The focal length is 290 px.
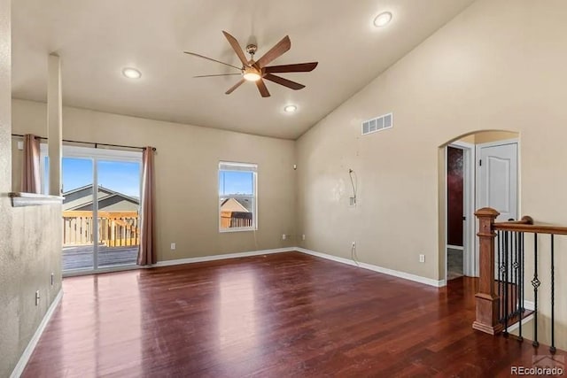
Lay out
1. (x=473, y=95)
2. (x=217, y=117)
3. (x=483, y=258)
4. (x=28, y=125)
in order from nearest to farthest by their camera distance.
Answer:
(x=483, y=258), (x=473, y=95), (x=28, y=125), (x=217, y=117)

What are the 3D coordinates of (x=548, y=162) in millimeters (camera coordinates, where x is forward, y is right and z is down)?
(3180, 2875, -288)

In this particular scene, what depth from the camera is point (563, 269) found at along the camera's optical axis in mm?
3062

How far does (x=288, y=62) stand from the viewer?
4.38 m

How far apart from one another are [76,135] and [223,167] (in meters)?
2.66

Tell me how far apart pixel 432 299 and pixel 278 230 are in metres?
3.97

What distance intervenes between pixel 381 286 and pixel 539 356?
1.99 metres

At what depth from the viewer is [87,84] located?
4375mm

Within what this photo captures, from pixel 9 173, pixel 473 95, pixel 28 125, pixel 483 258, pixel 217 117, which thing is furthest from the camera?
pixel 217 117

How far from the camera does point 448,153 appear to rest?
5.74 m

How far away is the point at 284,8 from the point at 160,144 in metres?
3.48

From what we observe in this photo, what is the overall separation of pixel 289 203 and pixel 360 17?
14.5ft

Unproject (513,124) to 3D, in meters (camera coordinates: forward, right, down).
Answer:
(3.47, 2.72, -0.76)

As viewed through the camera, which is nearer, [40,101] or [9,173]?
[9,173]

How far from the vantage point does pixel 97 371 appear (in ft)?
7.16

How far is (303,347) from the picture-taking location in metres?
2.51

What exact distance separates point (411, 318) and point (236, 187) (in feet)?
14.7

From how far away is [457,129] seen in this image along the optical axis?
158 inches

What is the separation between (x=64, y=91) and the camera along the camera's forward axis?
4.49 m

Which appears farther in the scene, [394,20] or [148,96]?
[148,96]

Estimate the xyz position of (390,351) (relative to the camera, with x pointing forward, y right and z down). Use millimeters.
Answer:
(2443, 889, 1350)

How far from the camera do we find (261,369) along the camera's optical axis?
2.19 m

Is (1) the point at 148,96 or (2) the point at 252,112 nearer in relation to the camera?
(1) the point at 148,96
